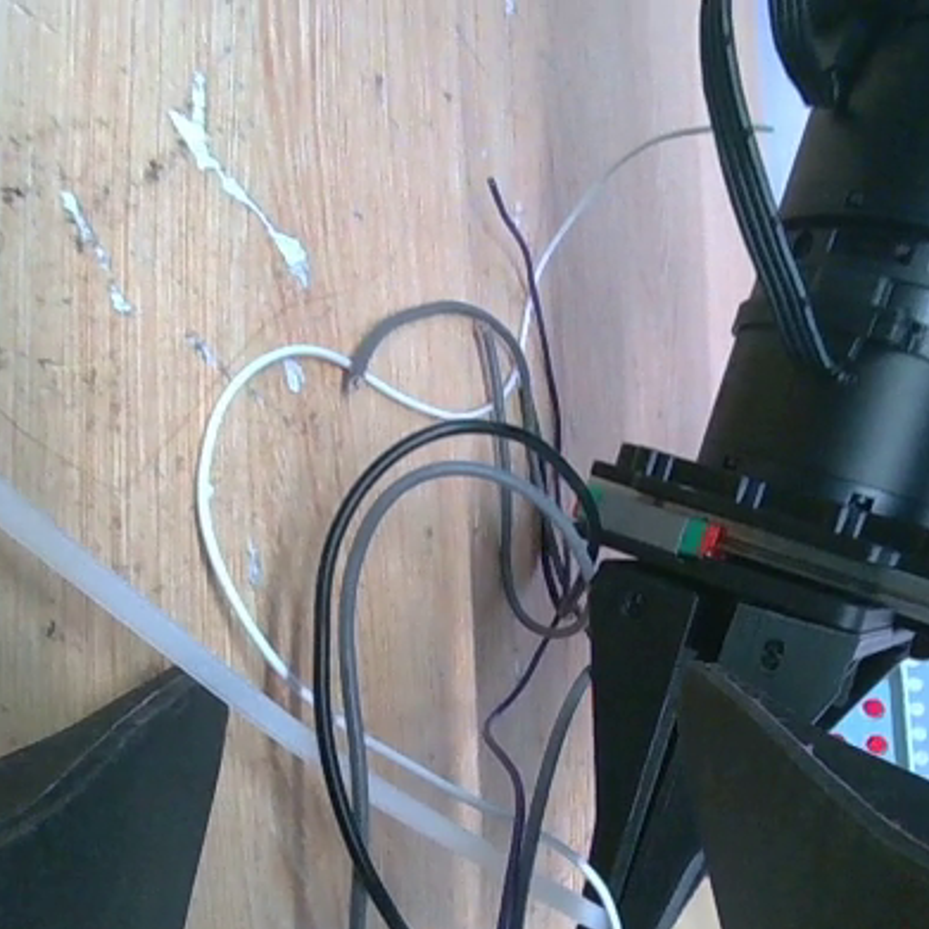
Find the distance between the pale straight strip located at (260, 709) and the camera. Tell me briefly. Roughly 0.168 m.
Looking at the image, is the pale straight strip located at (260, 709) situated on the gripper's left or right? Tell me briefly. My answer: left.
